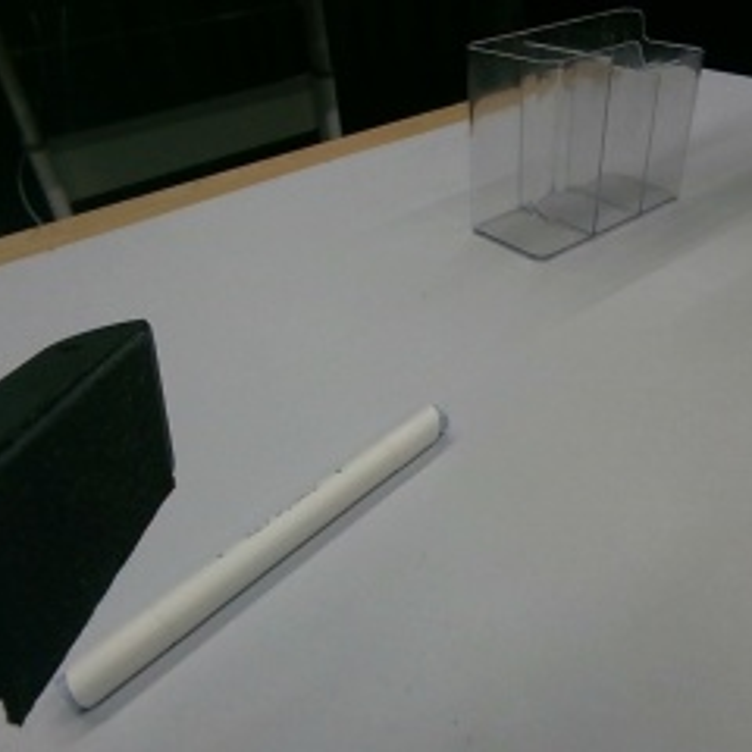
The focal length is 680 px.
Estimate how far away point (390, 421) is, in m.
0.274
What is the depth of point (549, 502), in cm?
23.4
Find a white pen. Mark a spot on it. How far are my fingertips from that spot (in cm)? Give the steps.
Where the fingertips would meet: pixel (468, 346), depth: about 10.8 cm
White pen: pixel (155, 631), depth: about 19.1 cm
Ahead = object depth - fingertip depth = 19.1 - 10.8 = 8.3 cm
Right of the fingertips: about -8.5 cm
Down from the fingertips: about 7.7 cm
Straight-line distance = sqrt(ahead^2 + right^2 + down^2) = sqrt(8.3^2 + (-8.5)^2 + 7.7^2) = 14.2 cm
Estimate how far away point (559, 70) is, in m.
0.322
